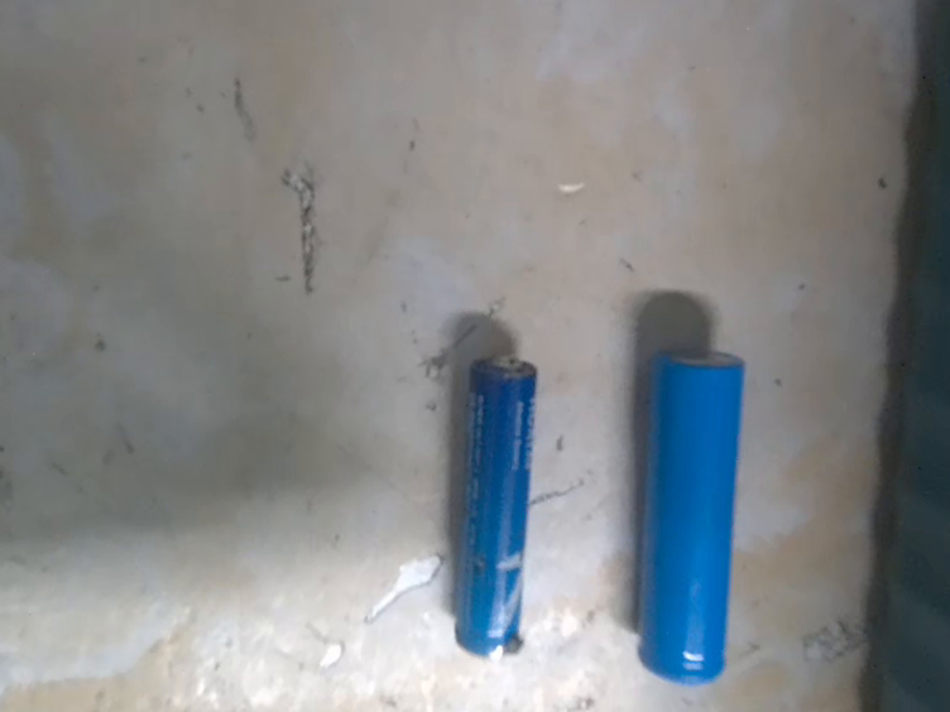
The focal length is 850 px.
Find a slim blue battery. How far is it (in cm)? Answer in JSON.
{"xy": [495, 501], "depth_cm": 12.6}
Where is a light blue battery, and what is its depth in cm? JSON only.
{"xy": [691, 514], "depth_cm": 12.9}
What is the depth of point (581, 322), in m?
0.133
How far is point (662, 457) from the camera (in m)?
0.130
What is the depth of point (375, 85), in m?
0.121
